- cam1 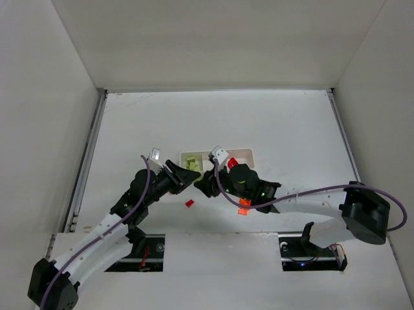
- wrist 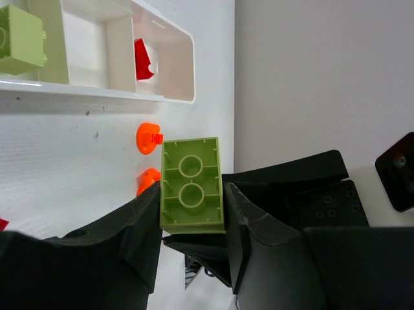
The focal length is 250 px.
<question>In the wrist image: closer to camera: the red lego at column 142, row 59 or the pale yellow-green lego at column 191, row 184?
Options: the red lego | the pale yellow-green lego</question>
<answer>the pale yellow-green lego</answer>
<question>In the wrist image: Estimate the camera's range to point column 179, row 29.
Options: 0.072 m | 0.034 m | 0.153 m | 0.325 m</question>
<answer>0.325 m</answer>
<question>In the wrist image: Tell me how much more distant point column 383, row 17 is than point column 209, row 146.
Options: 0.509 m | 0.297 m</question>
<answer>0.509 m</answer>
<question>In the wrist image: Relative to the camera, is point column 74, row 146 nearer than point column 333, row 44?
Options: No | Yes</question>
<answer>Yes</answer>
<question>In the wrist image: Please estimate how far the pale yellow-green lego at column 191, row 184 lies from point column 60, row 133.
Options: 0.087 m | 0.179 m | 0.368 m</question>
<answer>0.179 m</answer>
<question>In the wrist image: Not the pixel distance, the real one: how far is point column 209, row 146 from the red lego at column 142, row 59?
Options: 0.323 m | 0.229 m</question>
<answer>0.229 m</answer>
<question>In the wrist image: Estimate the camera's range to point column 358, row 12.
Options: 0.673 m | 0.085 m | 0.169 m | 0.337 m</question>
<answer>0.673 m</answer>
